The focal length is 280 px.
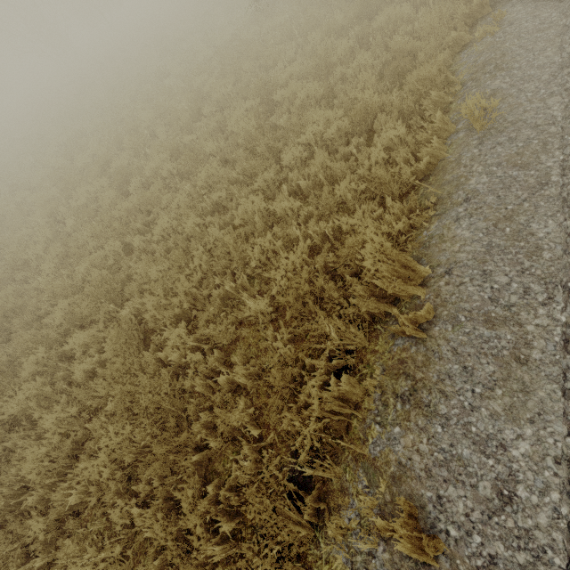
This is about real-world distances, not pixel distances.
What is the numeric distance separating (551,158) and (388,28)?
6.03 metres

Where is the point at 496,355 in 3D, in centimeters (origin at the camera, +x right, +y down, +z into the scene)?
(176, 59, 237)

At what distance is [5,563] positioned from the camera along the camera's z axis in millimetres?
3533

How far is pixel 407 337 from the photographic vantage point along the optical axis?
288 cm

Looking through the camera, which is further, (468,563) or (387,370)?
(387,370)

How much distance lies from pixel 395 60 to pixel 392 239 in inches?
187

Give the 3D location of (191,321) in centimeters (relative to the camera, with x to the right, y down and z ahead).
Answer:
(-142, 57, 436)

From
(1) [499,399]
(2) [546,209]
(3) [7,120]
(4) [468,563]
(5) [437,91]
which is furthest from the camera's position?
(3) [7,120]

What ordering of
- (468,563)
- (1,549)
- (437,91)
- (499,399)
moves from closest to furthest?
(468,563) < (499,399) < (1,549) < (437,91)

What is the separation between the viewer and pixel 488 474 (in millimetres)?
2025

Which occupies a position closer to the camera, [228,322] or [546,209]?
[546,209]

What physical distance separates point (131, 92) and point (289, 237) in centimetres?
1362

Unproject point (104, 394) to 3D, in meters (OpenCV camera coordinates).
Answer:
(-2.63, 1.59, 4.16)

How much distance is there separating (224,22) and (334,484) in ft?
59.1

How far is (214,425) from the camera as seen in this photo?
11.8ft

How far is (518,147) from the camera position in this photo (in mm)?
3373

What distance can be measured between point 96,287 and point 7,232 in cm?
796

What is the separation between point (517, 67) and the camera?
13.5ft

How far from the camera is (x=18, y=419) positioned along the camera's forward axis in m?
4.65

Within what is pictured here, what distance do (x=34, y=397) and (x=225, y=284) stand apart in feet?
11.6

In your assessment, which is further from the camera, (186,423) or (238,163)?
(238,163)

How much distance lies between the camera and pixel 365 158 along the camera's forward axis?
4.77m

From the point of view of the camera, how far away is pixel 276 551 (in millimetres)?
2439
